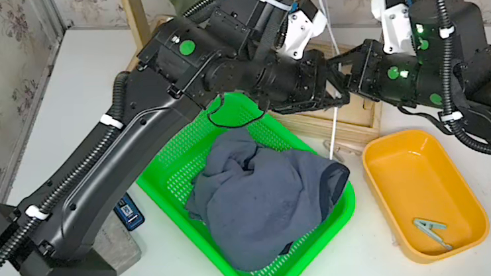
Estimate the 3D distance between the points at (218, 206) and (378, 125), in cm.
37.4
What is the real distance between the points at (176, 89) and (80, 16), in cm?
90.8
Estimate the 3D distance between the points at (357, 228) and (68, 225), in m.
0.614
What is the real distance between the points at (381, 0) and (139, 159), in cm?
36.0
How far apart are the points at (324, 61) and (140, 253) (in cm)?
53.4
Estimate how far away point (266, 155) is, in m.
0.865
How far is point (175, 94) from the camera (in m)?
0.438
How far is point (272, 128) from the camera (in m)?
0.949
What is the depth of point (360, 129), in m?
0.986
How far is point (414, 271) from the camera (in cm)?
85.5
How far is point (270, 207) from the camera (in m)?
0.829
